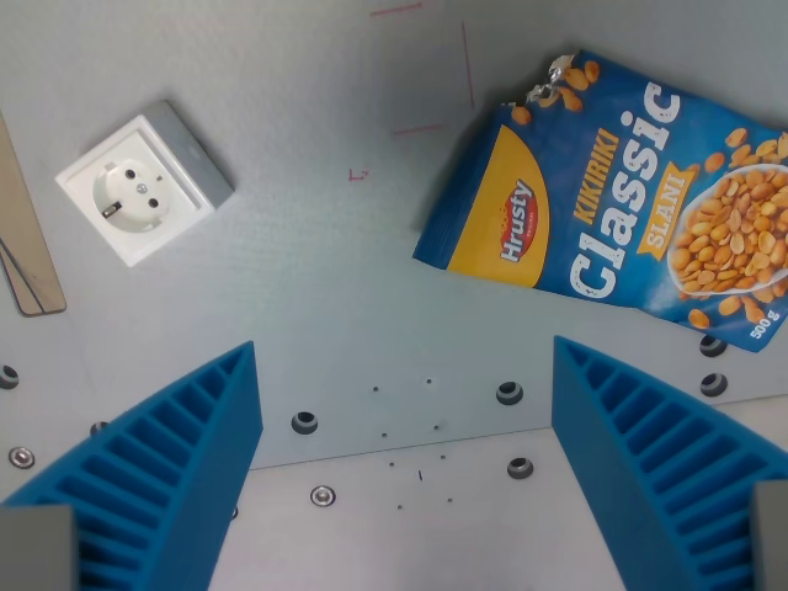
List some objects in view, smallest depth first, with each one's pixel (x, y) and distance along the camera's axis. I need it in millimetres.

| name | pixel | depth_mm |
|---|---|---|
| white power socket | [150, 181] | 402 |
| blue peanut bag | [610, 184] | 413 |

